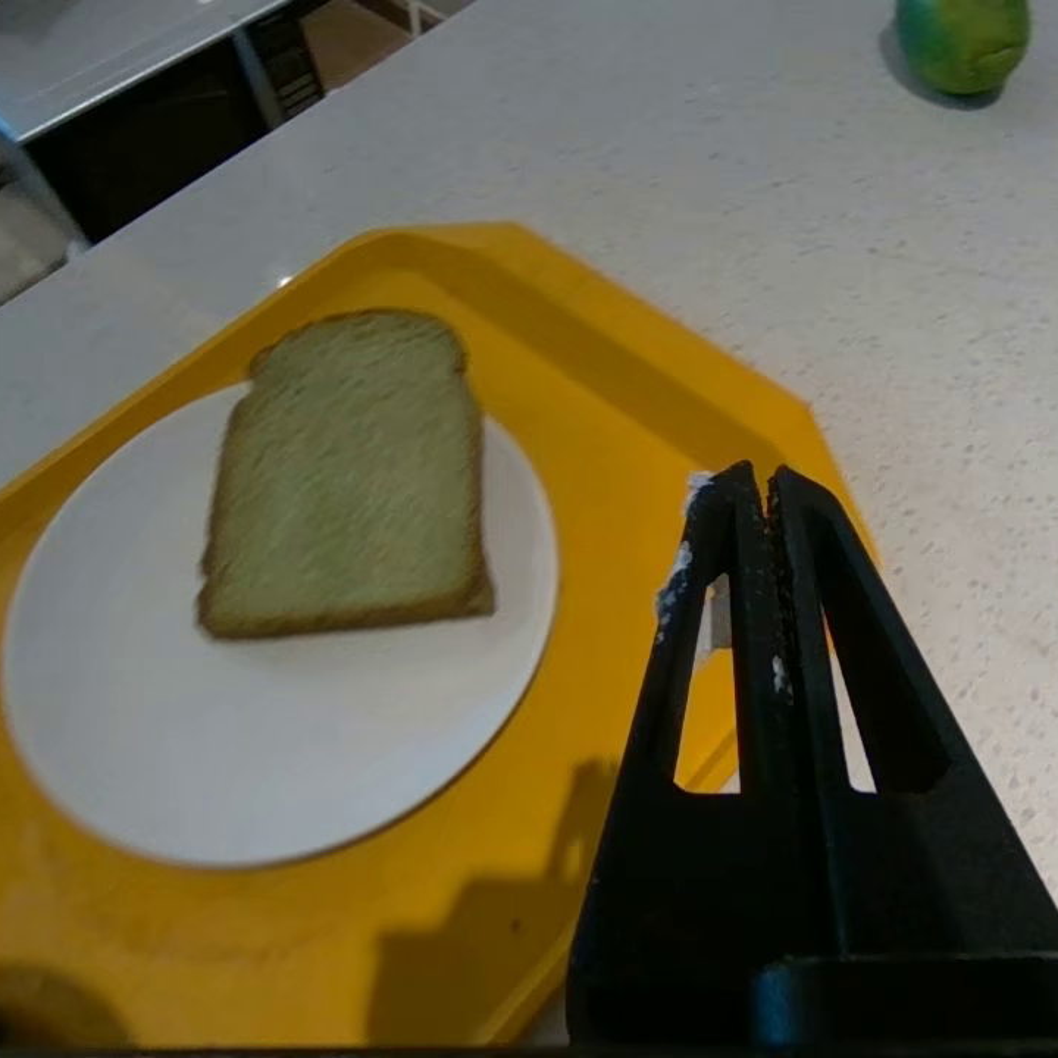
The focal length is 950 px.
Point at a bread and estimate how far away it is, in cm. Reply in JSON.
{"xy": [343, 548], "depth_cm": 36.1}
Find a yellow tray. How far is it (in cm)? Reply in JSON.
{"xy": [388, 942], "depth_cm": 31.7}
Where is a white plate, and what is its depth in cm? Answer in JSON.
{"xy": [225, 754], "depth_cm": 33.9}
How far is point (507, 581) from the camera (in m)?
0.369
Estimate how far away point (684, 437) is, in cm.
40.7
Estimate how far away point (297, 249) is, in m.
0.479
